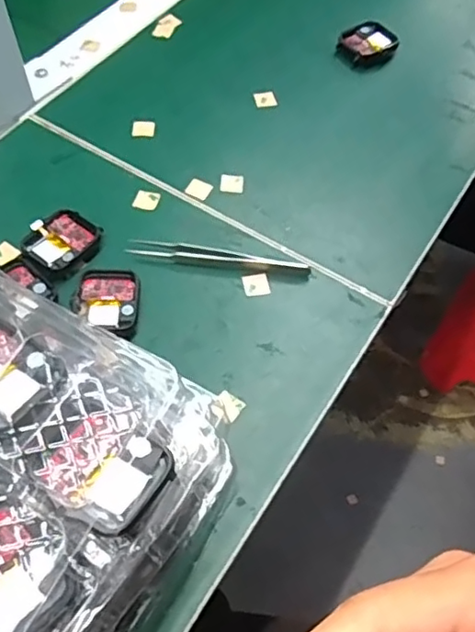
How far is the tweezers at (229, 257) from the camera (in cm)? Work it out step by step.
Opposite edges: (127, 248), (309, 266)
Physical size parallel to the image plane ≈ 11.6 cm
Size in the image = sqrt((309 - 127)^2 + (266 - 248)^2) = 183 px
Focal length ≈ 590 px
Distance = focal length * physical size / size in the image = 590 * 11.6 / 183 = 37.4 cm
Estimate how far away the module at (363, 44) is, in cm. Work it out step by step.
Opposite edges: (336, 44), (399, 44)
Physical size parallel to the image plane ≈ 5.2 cm
Size in the image = 399 - 336 = 63 px
Distance = focal length * physical size / size in the image = 590 * 5.2 / 63 = 48.7 cm
